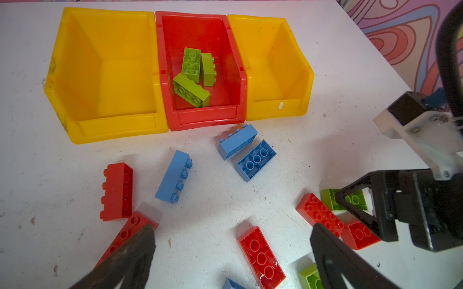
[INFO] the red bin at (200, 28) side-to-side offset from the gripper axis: left by 54 mm
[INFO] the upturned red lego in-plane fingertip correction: right by 37 mm, down by 128 mm
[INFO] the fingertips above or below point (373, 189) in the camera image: below
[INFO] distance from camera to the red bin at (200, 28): 291 mm
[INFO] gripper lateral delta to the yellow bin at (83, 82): left by 216 mm
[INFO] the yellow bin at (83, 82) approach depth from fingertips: 189 mm
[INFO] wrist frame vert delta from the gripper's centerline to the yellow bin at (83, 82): up by 54 mm
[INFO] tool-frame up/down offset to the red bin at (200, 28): up by 128 mm
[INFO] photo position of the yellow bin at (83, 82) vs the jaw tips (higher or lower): higher
